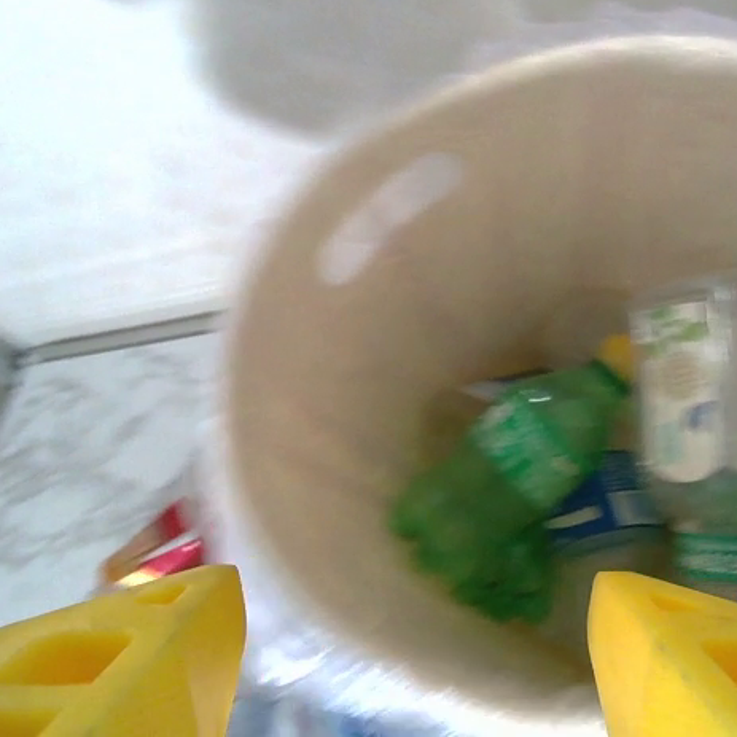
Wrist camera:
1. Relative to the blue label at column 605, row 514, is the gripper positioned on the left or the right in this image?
left
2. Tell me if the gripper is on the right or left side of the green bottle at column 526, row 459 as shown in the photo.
left
